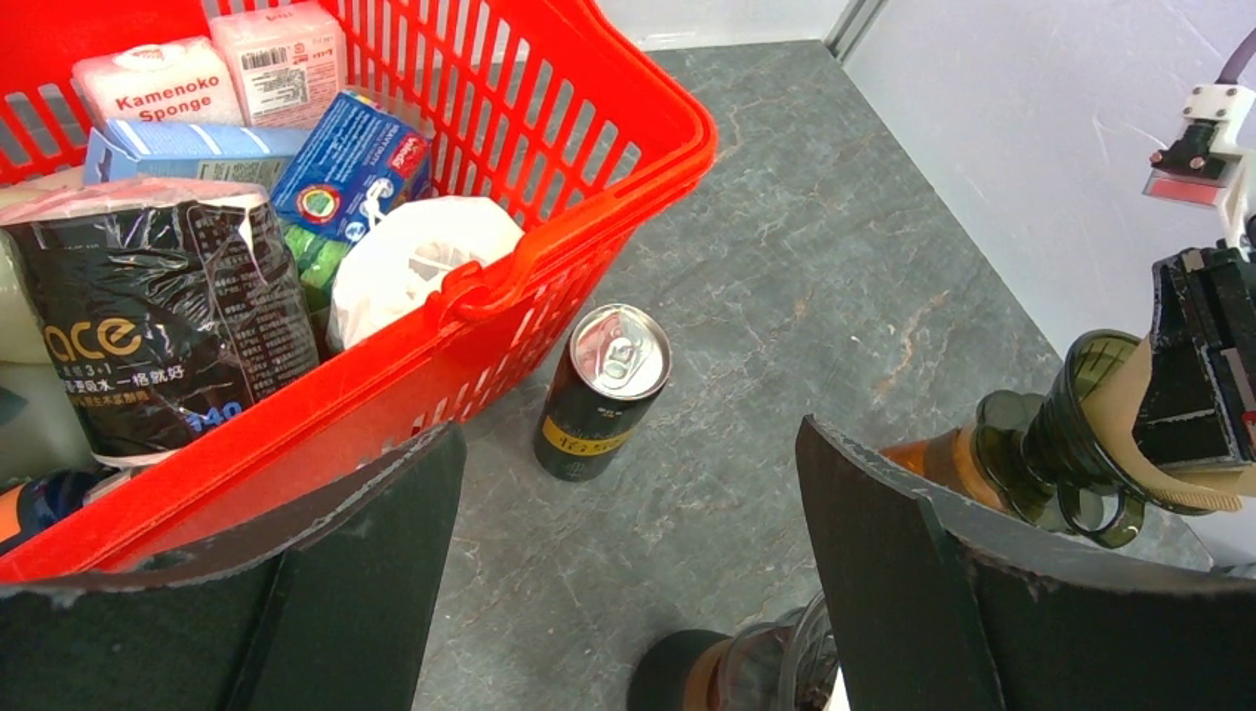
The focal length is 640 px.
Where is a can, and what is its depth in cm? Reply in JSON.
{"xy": [612, 374], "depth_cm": 32.2}
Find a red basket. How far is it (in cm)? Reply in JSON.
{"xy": [608, 163], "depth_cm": 32.8}
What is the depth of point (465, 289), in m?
0.205
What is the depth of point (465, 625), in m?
0.381
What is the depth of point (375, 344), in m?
0.202
